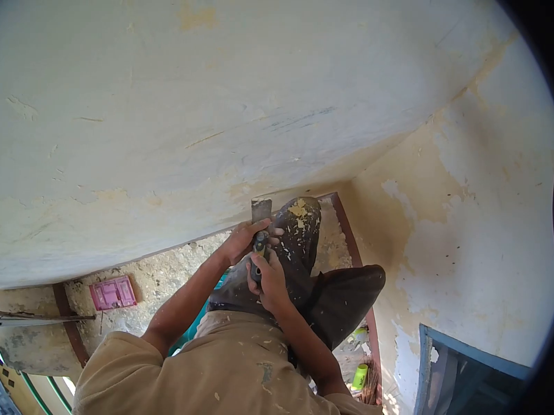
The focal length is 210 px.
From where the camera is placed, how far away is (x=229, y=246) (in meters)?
0.40

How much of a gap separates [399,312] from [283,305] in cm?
57.0

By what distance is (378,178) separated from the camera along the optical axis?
0.59 metres

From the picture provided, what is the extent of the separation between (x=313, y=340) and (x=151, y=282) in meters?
0.89

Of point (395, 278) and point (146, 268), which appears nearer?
point (395, 278)

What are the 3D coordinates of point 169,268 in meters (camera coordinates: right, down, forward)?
(-0.515, 0.302, 0.908)

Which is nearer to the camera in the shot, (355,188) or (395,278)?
(395,278)

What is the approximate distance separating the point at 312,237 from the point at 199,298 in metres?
0.34

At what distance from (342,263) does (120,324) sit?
125.5 centimetres

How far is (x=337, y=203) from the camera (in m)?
0.97

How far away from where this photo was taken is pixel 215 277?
38.3cm

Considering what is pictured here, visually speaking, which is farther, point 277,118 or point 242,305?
point 242,305

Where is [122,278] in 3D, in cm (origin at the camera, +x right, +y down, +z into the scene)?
(-79.4, 38.2, 85.0)

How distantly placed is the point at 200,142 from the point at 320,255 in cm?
91.0

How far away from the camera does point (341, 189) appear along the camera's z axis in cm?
87.8

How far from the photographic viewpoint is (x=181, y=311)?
1.082 ft

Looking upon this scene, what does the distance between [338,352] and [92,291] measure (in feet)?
4.67

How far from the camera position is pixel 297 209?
0.58m

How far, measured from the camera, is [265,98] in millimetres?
156

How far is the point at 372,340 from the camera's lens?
0.89 metres

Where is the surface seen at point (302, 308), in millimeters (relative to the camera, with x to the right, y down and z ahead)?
(68, 243, 475)

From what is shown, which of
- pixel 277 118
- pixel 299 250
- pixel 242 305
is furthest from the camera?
pixel 299 250

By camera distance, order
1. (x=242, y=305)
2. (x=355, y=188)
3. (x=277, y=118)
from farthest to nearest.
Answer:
(x=355, y=188) → (x=242, y=305) → (x=277, y=118)
